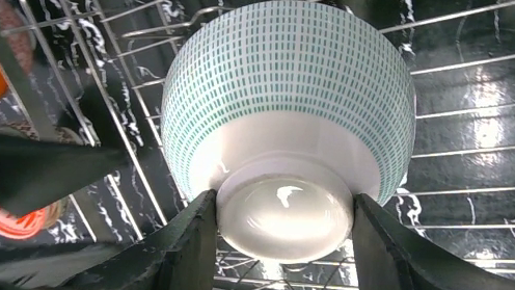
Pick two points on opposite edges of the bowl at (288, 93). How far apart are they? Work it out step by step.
True size ≈ 8.2 cm
Edges: (217, 189), (378, 32)
Size in the image = √((378 - 217)² + (189 - 32)²) = 225 px
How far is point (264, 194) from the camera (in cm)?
13.4
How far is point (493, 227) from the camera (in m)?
0.32
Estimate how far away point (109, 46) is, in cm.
38.4
